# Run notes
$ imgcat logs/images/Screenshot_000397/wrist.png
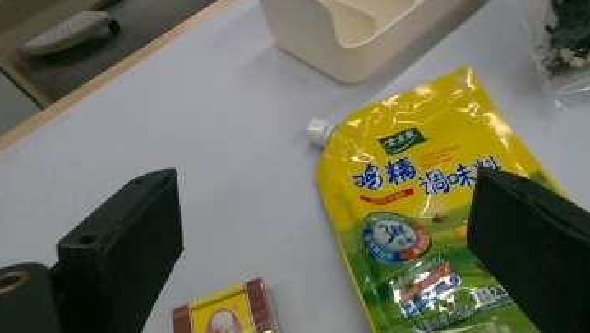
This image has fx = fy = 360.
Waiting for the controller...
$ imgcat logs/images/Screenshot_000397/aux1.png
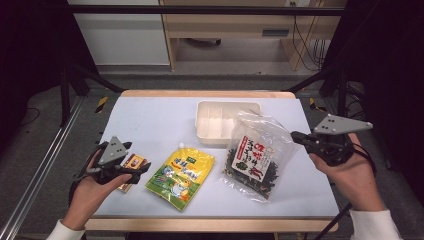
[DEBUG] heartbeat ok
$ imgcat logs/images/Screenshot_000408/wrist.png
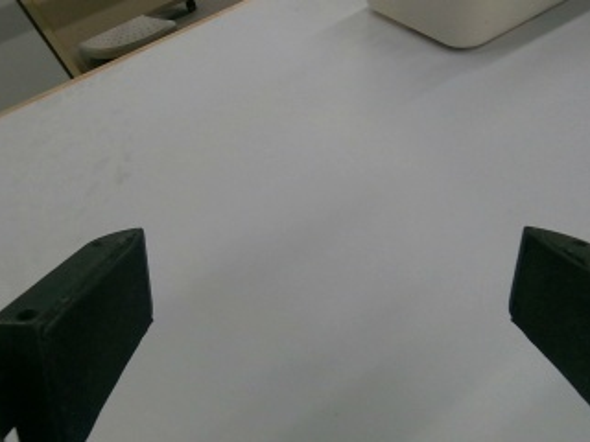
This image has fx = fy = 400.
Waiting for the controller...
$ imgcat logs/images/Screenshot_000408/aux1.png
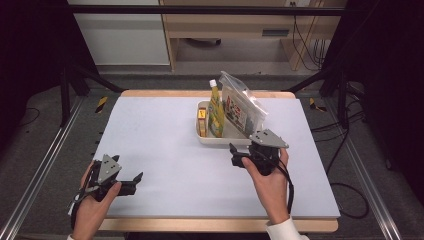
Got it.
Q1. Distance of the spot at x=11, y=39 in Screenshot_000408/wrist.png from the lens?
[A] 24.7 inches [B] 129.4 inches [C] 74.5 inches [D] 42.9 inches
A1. [D] 42.9 inches

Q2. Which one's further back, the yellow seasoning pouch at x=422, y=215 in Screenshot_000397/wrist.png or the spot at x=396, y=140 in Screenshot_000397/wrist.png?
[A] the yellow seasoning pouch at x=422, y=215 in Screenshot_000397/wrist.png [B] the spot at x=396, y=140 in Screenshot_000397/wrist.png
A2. [B] the spot at x=396, y=140 in Screenshot_000397/wrist.png

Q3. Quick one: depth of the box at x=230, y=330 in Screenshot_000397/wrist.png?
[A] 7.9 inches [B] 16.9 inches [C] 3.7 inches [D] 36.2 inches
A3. [A] 7.9 inches

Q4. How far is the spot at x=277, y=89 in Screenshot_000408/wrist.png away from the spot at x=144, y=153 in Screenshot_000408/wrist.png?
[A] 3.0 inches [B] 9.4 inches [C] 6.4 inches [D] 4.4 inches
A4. [D] 4.4 inches

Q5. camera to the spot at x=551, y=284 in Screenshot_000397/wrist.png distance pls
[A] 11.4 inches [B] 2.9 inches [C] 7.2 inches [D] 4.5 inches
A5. [B] 2.9 inches

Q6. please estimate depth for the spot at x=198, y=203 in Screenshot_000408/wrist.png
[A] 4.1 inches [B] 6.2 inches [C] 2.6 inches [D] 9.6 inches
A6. [D] 9.6 inches

